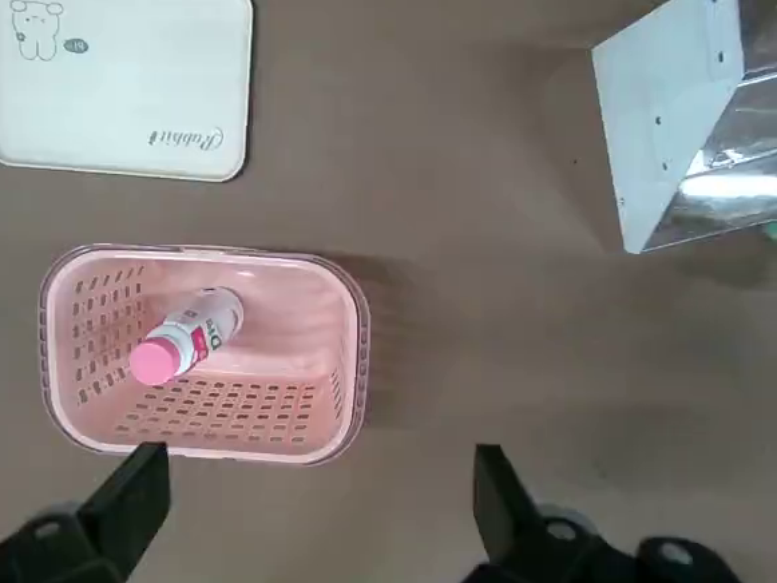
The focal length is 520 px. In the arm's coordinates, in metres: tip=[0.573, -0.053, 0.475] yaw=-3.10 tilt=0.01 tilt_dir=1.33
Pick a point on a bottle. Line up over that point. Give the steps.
Bottle: pixel (186, 337)
Spot straight below the gripper: (350, 292)
Error right in the image ≈ -0.149 m
Error up in the image ≈ -0.041 m
Image right, in the arm's axes = (cos(yaw), sin(yaw)) = (cos(-3.10), sin(-3.10)) = (-0.999, -0.042)
Image up, in the arm's axes = (-sin(yaw), cos(yaw)) = (0.042, -0.999)
Move = error right · image right + error up · image up = -0.149 · (-0.999, -0.042) + (-0.041) · (0.042, -0.999) = (0.147, 0.047) m
New position = tip + move = (0.573, -0.053) + (0.147, 0.047) = (0.720, -0.006) m
Length of the move = √(0.147² + 0.047²) = 0.154 m
Lined up to begin with (within 0.02 m)? 0.154 ≥ 0.02, so no
